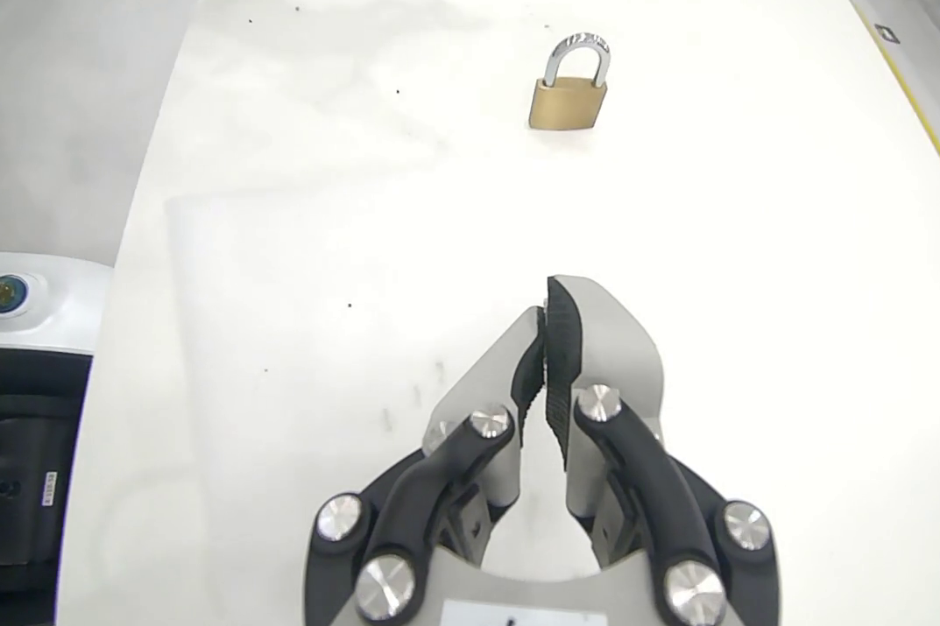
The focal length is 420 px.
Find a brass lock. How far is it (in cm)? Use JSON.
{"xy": [563, 102], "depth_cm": 26.0}
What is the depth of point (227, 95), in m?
0.251
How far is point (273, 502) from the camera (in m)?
0.173
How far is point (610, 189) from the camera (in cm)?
26.5
